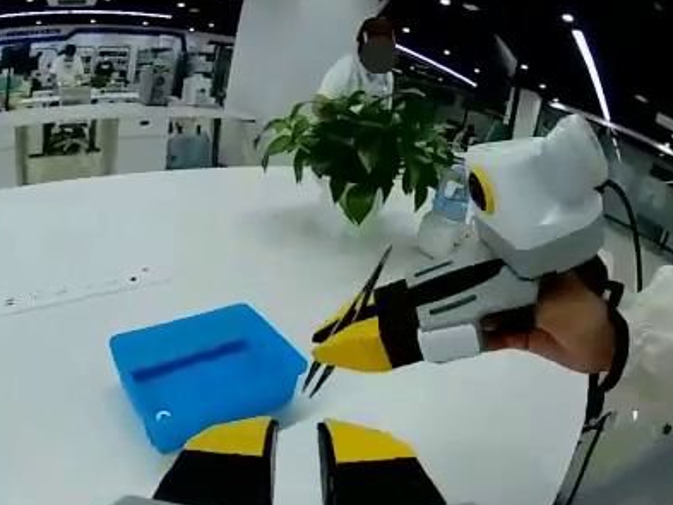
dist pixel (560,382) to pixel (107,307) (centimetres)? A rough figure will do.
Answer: 66
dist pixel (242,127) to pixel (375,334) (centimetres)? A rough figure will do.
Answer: 293
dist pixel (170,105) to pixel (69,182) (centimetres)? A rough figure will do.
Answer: 198
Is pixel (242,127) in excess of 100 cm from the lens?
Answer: Yes
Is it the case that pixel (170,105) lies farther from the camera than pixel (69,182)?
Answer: Yes
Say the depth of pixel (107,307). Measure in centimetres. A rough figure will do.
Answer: 40
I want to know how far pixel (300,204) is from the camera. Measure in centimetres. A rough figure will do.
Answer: 91
